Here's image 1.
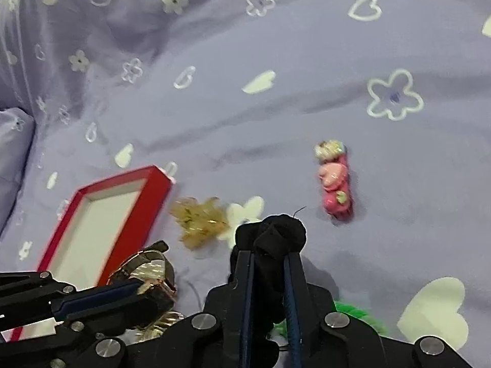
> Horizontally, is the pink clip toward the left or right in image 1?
Right.
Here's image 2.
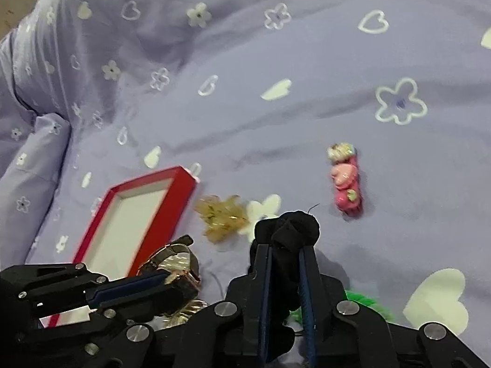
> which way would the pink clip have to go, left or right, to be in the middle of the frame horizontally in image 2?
Left.
